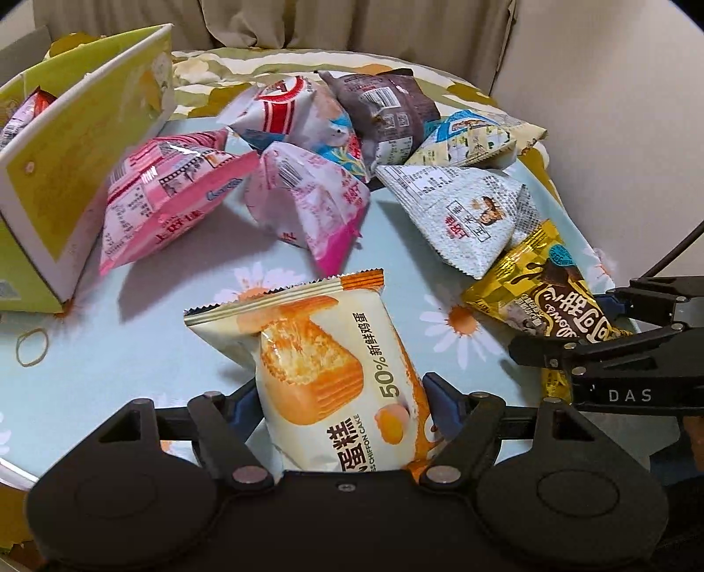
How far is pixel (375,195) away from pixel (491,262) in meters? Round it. Pixel (375,195) and pixel (491,262) are 0.12 metres apart.
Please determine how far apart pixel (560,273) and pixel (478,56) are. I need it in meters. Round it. The direct distance between pixel (560,273) and pixel (478,56) works out to 1.43 metres.
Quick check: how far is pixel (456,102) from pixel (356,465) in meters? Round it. Measured in 3D, the distance from pixel (456,102) to pixel (356,465) is 1.03 metres.
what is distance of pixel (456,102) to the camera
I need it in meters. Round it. From where the picture was taken, pixel (456,102) is about 0.81 metres away.
